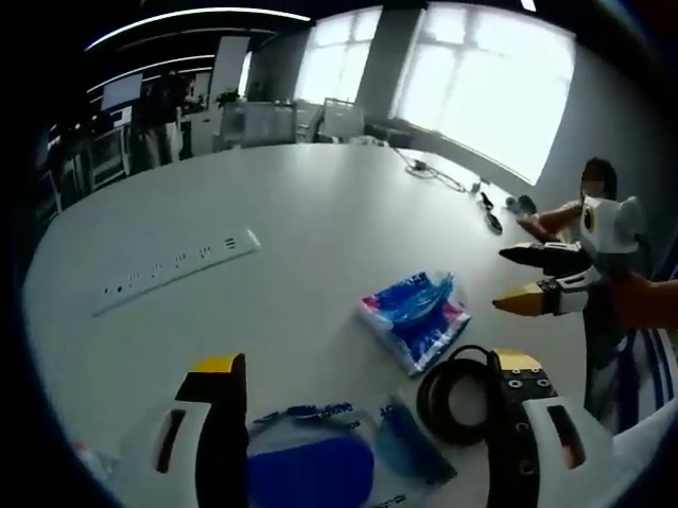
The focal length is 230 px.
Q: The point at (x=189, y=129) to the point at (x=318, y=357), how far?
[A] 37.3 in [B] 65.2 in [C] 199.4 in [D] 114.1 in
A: D
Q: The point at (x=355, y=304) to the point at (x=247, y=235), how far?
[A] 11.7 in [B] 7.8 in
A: B
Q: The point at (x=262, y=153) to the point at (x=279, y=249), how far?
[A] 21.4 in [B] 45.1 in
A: A
